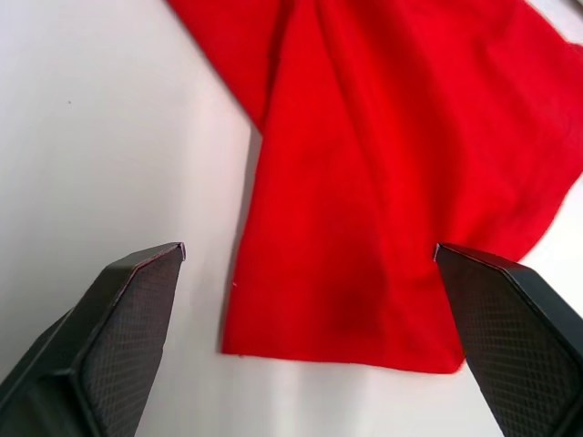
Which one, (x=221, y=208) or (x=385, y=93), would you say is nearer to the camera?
(x=221, y=208)

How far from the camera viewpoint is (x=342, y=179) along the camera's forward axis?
13.6 centimetres

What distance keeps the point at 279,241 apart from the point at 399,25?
126mm

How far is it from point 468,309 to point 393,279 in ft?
0.136

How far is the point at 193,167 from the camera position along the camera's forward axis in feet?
0.406

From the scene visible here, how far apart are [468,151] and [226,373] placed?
13.6 cm

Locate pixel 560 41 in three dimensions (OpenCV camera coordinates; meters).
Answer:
(0.170, -0.110, 0.222)

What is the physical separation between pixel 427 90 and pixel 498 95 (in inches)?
2.27

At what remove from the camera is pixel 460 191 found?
15.3cm

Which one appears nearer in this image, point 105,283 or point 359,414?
point 105,283

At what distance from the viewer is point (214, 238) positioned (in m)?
0.117

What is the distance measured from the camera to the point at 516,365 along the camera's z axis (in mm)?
66

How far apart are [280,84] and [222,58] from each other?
0.025 meters

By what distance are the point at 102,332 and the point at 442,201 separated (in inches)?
5.37

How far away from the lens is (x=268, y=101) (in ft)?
0.463

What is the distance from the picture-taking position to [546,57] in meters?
0.218

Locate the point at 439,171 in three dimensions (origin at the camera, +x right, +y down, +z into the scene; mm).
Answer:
(66, -20, 157)

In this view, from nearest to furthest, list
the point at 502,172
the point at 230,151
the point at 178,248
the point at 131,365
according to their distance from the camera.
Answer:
the point at 131,365 → the point at 178,248 → the point at 230,151 → the point at 502,172

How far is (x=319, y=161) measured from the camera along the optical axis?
137mm

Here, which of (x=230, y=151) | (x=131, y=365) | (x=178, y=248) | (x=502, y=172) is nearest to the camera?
(x=131, y=365)

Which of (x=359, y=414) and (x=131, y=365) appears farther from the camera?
(x=359, y=414)

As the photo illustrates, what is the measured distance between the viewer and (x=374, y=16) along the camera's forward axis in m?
0.172

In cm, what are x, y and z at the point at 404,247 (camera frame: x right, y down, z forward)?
(4.3, 1.2, 13.7)
